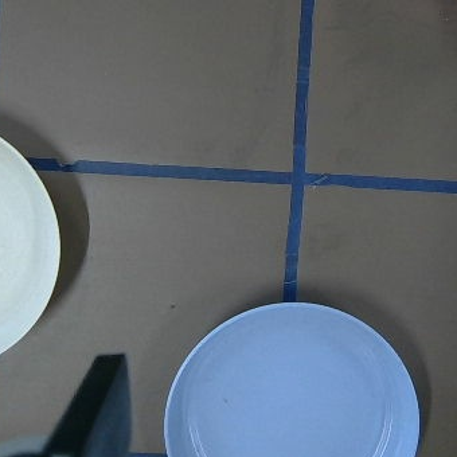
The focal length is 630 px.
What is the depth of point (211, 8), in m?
0.490
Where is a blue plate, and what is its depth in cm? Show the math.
Pixel: (295, 382)
Endpoints: (174, 383), (410, 383)
Apparent span = 410 - 174 = 236 px
Actual span ≈ 18.7 cm
Depth = focal length · actual span / apparent span = 630 · 18.7 / 236 = 49.9 cm
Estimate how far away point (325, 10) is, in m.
0.491
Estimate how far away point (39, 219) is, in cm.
48.5
